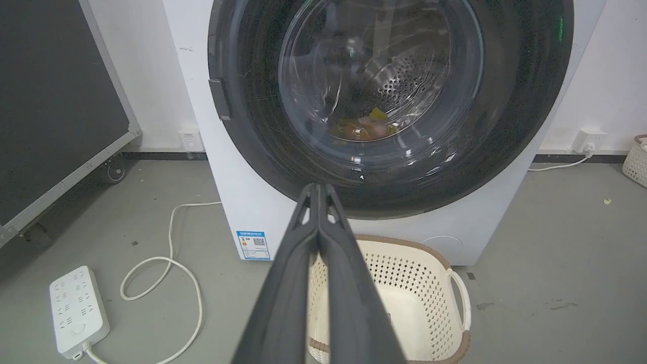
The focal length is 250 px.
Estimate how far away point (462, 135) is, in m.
0.39
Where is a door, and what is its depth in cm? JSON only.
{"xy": [510, 132], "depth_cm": 36.6}
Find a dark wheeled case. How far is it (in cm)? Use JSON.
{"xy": [56, 101], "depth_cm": 72.1}
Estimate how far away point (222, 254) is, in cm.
71.1
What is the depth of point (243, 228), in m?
0.58
